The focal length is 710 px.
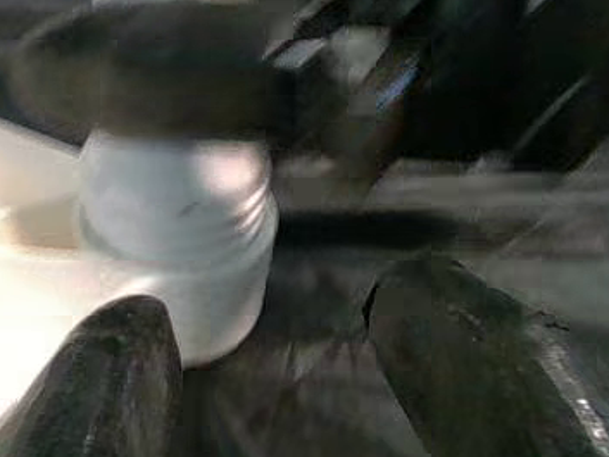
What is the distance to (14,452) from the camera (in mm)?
59

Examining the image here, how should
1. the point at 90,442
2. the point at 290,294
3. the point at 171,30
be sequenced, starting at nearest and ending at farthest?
the point at 90,442, the point at 171,30, the point at 290,294

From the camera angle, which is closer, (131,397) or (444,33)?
(131,397)

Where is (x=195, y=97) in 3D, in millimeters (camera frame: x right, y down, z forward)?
(-15, -18, 96)

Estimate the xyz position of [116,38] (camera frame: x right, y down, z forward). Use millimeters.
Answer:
(-27, -28, 99)

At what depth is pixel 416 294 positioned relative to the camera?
3.52 inches

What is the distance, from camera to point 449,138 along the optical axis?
0.411 feet

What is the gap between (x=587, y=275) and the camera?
0.210 meters

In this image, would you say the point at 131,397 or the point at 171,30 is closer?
the point at 131,397

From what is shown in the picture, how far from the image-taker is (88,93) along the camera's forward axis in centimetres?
10.2

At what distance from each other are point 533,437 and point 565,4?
0.233ft

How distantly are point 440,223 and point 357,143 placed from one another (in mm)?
114

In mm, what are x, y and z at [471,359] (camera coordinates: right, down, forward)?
(17, 13, 75)

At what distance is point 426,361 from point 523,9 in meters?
0.060

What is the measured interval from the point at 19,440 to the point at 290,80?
0.184 feet

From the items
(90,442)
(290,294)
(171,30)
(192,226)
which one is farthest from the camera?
(290,294)

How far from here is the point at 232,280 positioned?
144mm

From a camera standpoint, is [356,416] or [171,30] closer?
[171,30]

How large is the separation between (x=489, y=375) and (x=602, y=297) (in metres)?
0.147

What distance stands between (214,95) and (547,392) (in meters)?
0.056

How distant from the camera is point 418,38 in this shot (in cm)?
11.4

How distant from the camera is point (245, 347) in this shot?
6.77 inches

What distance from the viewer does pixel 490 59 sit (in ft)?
0.380
